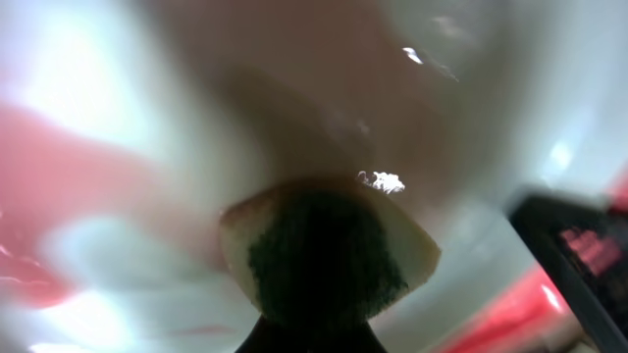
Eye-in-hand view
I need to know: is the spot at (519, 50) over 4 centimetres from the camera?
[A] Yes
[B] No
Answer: A
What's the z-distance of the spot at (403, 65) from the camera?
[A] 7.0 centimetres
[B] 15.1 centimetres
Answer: A
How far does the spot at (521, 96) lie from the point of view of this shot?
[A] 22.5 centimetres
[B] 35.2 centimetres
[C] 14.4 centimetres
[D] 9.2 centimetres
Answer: D
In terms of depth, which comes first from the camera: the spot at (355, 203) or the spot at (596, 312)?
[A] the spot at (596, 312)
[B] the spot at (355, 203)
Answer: B
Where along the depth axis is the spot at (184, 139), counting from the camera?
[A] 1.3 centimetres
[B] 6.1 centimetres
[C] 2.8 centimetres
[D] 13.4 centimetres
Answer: B
